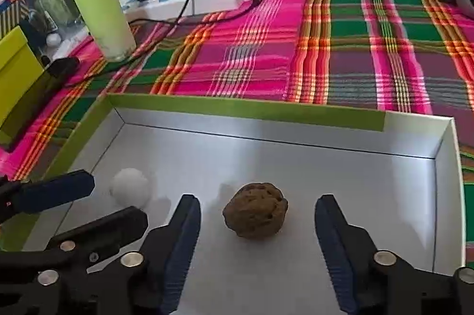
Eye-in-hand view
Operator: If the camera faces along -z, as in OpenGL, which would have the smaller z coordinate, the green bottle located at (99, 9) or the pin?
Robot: the green bottle
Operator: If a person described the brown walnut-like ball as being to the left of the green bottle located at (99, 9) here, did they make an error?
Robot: yes
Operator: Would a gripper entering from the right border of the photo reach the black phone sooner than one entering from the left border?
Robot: no
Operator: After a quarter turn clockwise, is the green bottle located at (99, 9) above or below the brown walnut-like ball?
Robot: above
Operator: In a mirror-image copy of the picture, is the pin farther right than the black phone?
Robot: no
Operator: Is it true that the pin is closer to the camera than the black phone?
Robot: yes
